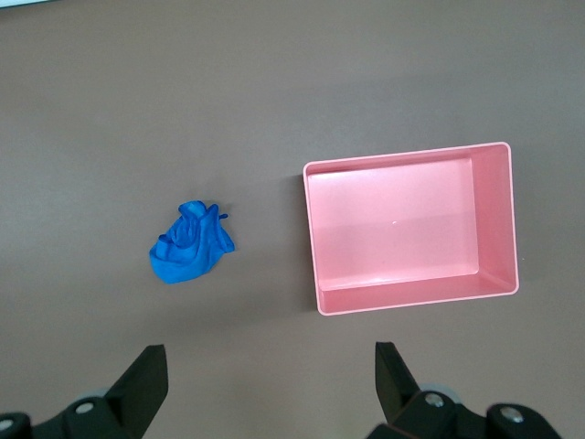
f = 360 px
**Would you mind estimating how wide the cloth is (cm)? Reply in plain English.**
Width-wise, the cloth comes in at 10.5 cm.

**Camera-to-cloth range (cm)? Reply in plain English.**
Along the camera's viewing axis, the cloth is 62.2 cm out.

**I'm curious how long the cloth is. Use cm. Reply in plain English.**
Lengthwise, the cloth comes in at around 16.1 cm.

